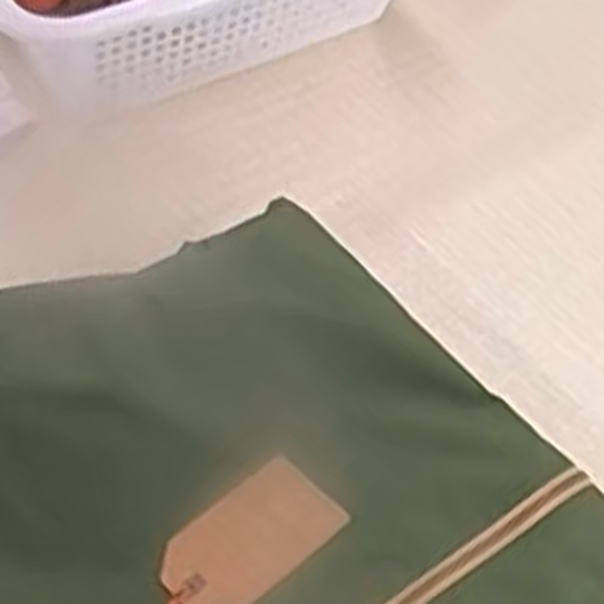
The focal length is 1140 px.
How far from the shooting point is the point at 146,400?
2.100 feet

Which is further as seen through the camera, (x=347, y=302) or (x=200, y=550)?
(x=347, y=302)

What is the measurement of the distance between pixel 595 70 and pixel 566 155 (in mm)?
114

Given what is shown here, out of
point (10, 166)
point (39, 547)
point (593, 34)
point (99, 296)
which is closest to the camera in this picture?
point (39, 547)

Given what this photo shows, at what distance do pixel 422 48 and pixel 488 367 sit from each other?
304 millimetres

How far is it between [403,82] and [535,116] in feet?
0.348

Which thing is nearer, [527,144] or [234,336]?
[234,336]

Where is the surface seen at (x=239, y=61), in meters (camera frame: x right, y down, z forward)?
(-0.048, -0.184, 0.877)

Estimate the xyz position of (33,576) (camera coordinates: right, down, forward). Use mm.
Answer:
(-140, 143, 588)

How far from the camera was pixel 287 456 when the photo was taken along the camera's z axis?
64.3 centimetres

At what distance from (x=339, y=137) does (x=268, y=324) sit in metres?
0.239

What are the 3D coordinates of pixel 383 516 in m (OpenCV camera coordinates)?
(0.044, 0.117, 0.623)

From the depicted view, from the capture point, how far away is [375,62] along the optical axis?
3.011 feet

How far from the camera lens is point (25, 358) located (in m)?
0.624

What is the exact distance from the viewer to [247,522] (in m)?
0.623

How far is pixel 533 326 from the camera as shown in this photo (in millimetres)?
784

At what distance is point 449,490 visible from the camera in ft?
2.070

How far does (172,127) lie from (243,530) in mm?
352

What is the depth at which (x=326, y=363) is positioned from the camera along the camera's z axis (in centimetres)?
67.4

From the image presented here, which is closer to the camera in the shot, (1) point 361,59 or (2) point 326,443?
(2) point 326,443

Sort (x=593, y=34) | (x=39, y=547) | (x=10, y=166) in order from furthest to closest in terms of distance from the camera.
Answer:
1. (x=593, y=34)
2. (x=10, y=166)
3. (x=39, y=547)

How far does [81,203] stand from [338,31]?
25.5 centimetres

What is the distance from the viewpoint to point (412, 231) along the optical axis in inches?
32.54
